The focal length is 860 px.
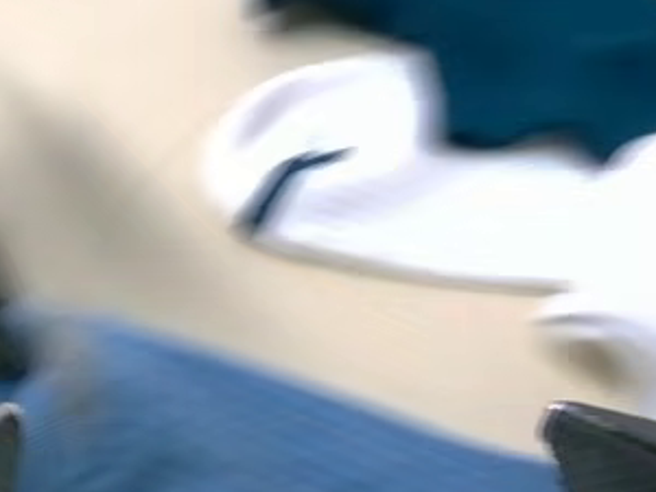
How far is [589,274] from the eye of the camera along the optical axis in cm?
20.9

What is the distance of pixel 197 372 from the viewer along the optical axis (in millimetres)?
198

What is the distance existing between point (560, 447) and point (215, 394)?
4.07 inches

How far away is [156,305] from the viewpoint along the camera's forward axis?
0.219 m

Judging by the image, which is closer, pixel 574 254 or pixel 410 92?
pixel 574 254

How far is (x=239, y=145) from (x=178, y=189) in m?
0.022

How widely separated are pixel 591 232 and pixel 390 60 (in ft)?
0.280

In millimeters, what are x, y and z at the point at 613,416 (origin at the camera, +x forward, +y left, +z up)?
(99, -32, -19)

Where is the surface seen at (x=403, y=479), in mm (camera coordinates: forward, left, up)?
(182, -16, -50)

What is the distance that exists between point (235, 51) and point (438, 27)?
0.065 meters

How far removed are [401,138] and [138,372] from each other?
0.101 metres

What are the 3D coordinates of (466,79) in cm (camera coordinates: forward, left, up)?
(25.6, -3.9, 4.7)

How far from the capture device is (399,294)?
21.9cm

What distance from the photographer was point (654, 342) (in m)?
0.195

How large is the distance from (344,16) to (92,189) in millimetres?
102

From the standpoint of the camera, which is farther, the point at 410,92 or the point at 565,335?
the point at 410,92

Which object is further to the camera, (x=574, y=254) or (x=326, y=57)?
(x=326, y=57)

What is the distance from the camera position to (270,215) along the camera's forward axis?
0.232 m

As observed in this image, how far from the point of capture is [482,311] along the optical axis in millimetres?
214

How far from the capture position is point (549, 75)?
254 millimetres

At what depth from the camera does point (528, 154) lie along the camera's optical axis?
241mm
